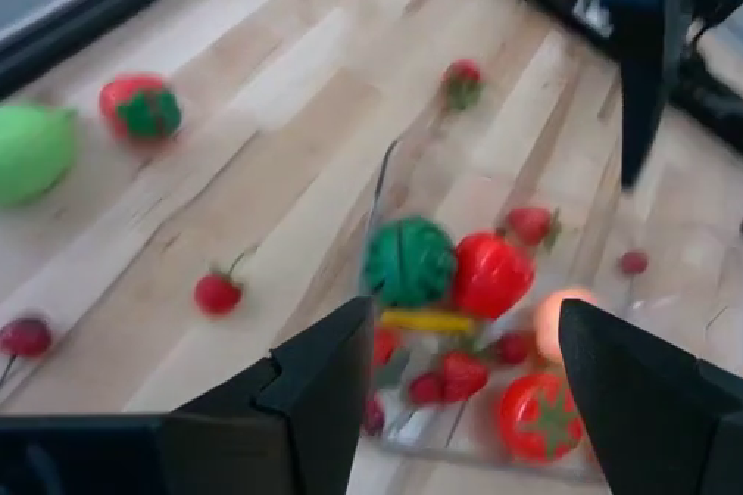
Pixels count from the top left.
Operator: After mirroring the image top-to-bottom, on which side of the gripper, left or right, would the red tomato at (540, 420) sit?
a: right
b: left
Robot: a
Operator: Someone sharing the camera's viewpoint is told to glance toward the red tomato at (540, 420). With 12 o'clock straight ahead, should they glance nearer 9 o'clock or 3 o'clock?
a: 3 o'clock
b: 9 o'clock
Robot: a
